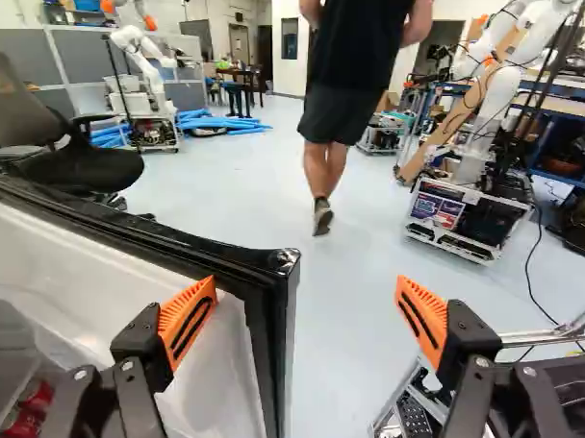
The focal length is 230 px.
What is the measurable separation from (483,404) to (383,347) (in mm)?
971

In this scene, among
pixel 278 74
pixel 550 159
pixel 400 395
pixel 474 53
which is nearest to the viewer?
pixel 400 395

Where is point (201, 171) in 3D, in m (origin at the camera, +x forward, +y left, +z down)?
(2.422, 0.922, -0.480)

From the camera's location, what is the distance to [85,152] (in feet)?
4.499

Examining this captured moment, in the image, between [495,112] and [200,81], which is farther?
[200,81]

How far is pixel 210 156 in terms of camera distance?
9.286ft

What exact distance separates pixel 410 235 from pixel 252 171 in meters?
1.672

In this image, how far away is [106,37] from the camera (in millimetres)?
2269

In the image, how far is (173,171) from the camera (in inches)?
94.26

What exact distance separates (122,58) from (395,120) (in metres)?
3.380

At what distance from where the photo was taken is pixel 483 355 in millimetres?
99

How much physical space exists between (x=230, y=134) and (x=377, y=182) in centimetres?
244.2

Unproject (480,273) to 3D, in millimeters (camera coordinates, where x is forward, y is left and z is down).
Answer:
(1259, -1102, 319)

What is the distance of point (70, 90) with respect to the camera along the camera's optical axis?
9.096 feet

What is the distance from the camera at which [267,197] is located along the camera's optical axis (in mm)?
1984

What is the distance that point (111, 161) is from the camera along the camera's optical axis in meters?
1.344

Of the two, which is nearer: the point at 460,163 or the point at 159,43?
the point at 460,163

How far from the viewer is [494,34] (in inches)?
40.74

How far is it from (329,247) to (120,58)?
3278 millimetres

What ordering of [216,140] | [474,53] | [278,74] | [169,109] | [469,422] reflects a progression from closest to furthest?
1. [469,422]
2. [474,53]
3. [169,109]
4. [216,140]
5. [278,74]

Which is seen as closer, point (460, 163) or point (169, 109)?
point (460, 163)

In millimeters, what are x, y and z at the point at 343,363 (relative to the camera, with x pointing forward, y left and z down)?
(832, -191, 550)

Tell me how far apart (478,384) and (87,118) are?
1.961m
